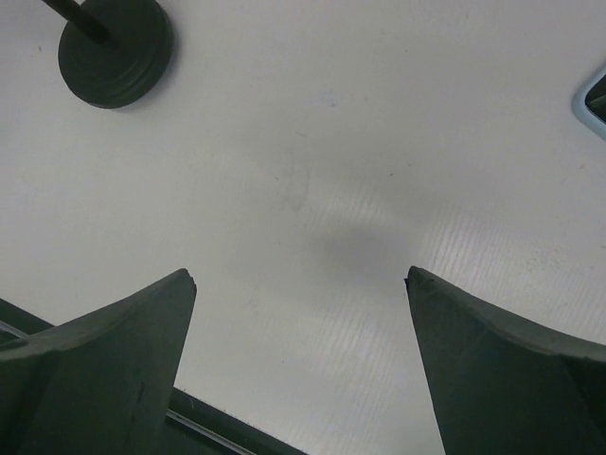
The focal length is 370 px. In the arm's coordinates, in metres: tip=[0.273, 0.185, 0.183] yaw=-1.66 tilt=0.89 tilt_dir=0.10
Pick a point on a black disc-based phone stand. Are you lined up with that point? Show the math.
Black disc-based phone stand: at (116, 42)
Where the gripper would land if lowered straight down: (347, 250)
Gap right in the image ≈ -0.205 m
Gap up in the image ≈ 0.186 m
Image right, in the arm's axes = (cos(yaw), sin(yaw)) = (cos(-1.66), sin(-1.66)) = (-0.089, -0.996)
Image up, in the arm's axes = (-sin(yaw), cos(yaw)) = (0.996, -0.089)
Move = gap right · image right + gap up · image up = -0.205 · (-0.089, -0.996) + 0.186 · (0.996, -0.089) = (0.204, 0.188) m
Target = tip + move = (0.273, 0.185) + (0.204, 0.188) = (0.477, 0.373) m
Distance to move = √(0.204² + 0.188²) = 0.277 m
Lined up (within 0.02 m)? 0.277 ≥ 0.02, so no
